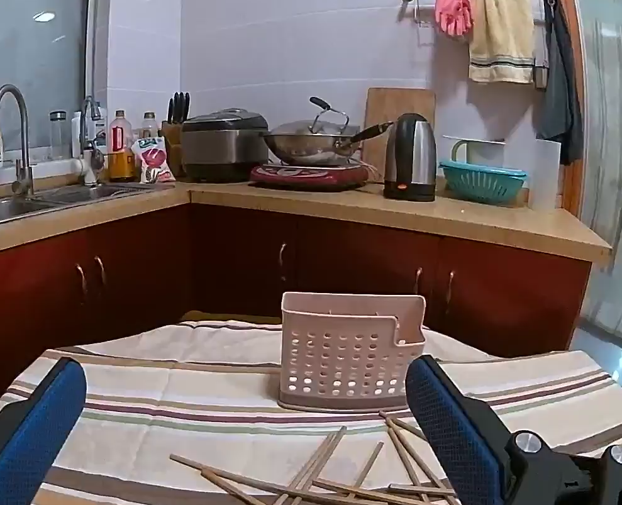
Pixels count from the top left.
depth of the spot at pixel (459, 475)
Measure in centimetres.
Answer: Around 8.0 cm.
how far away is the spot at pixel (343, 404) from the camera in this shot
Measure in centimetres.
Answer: Around 48.0 cm.
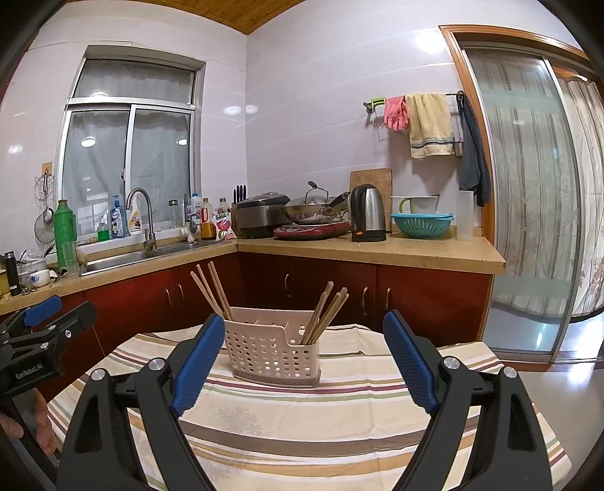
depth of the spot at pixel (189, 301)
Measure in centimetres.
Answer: Around 92.4 cm.
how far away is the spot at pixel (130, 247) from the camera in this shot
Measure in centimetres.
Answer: Around 111.8 cm.
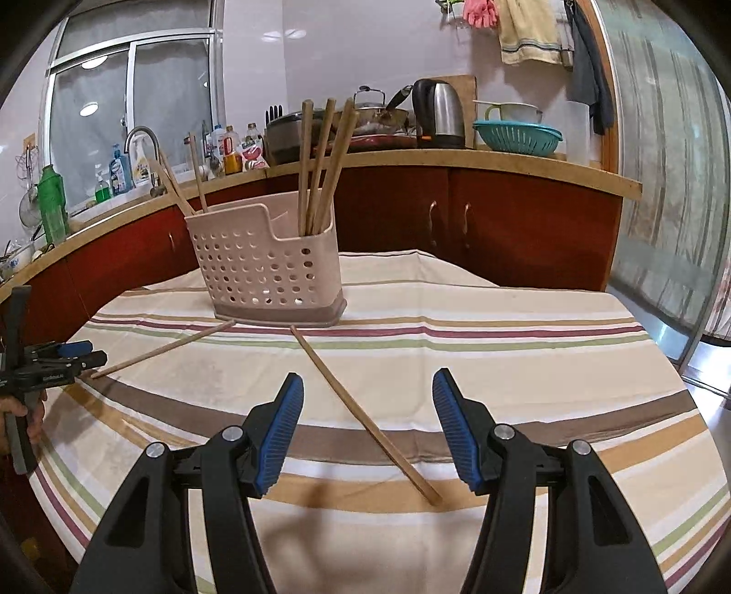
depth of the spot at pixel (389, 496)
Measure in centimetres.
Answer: Around 14.6 cm.
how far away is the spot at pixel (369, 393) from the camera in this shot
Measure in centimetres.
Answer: Around 22.3 cm.
